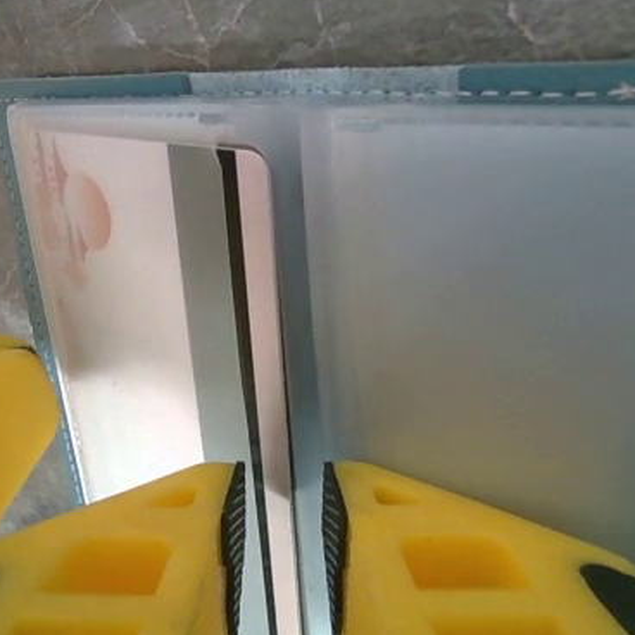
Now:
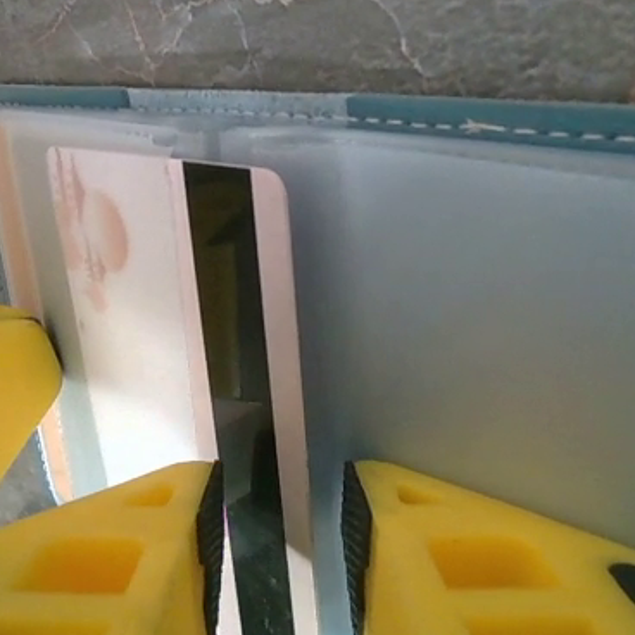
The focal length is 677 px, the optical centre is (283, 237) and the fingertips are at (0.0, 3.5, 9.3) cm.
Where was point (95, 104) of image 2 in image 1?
[149, 92]
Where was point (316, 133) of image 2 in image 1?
[413, 112]
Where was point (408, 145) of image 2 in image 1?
[520, 119]
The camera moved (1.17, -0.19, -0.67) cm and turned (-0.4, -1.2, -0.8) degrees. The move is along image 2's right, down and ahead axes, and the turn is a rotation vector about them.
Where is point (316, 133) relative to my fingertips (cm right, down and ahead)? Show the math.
Match in image 1: (413, 112)
Lens distortion: small
Corrected for the turn = (413, 112) rotated by (0.4, 1.2, 0.8) degrees = (430, 108)
Shift in x = 430 - 316 = 114 px
Pixels from centre = 430 - 283 = 147 px
Depth = (focal length * move right - pixels from centre * move ahead) / shift = (677 * 1.17 - 147 * (-0.67)) / 114 = (792.09 - (-98.49)) / 114 = 890.58 / 114 = 7.8 cm
Right of the camera = (x - centre x) * depth / focal length = (316 - 283) * 7.8 / 677 = 0.4 cm
Down from the camera = (y - centre y) * depth / focal length = (133 - 237) * 7.8 / 677 = -1.2 cm
From the fingertips = (right, down, depth) - fingertips = (0.4, -1.2, 7.8) - (0.0, 3.5, 9.3) = (0.4, -4.7, -1.5) cm
Would the fingertips close on that exact spot? no
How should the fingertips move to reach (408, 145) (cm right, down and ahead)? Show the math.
Match in image 1: (520, 119)
Lens distortion: small
Corrected for the turn = (520, 119) rotated by (0.4, 1.2, 0.8) degrees = (538, 117)
Shift in x = 538 - 408 = 130 px
Pixels from centre = 538 - 283 = 255 px
Depth = (focal length * move right - pixels from centre * move ahead) / shift = (677 * 1.17 - 255 * (-0.67)) / 130 = (792.09 - (-170.85)) / 130 = 962.94 / 130 = 7.4 cm
Right of the camera = (x - centre x) * depth / focal length = (408 - 283) * 7.4 / 677 = 1.4 cm
Down from the camera = (y - centre y) * depth / focal length = (145 - 237) * 7.4 / 677 = -1.0 cm
From the fingertips = (right, down, depth) - fingertips = (1.4, -1.0, 7.4) - (0.0, 3.5, 9.3) = (1.4, -4.5, -1.9) cm
Would the fingertips close on that exact spot? no
